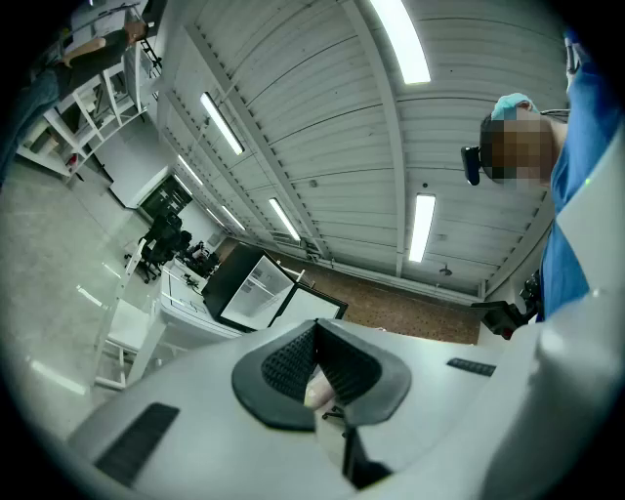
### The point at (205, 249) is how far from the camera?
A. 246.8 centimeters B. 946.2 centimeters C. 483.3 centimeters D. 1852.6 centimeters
C

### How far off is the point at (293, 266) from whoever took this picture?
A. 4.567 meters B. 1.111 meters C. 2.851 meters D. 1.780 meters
A

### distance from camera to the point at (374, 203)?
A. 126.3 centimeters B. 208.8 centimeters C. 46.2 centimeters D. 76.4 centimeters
B

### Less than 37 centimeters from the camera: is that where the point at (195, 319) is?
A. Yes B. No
B

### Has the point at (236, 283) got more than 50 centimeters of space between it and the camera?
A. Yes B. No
A

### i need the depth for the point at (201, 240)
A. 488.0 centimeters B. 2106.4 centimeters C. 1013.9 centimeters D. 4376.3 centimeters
A

